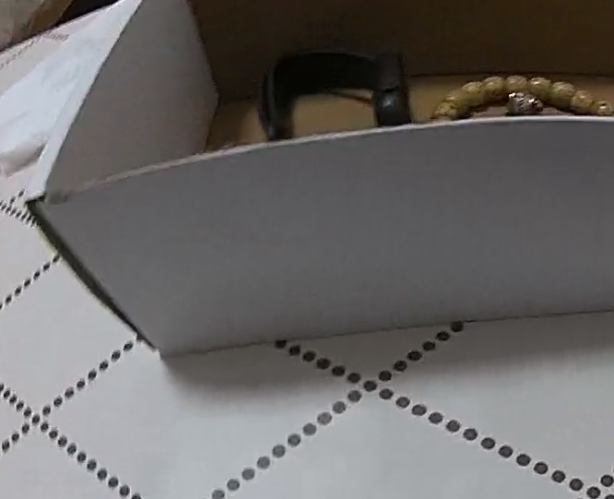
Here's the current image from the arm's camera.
How far is pixel 372,136 from me, looking through this camera in centimetres?
Around 9.7 cm.
What's the camera's distance to pixel 73,351 in centimetres?
Around 17.3 cm.
Can you tell me which is farther away, pixel 162,366 or pixel 429,196?
Pixel 162,366.
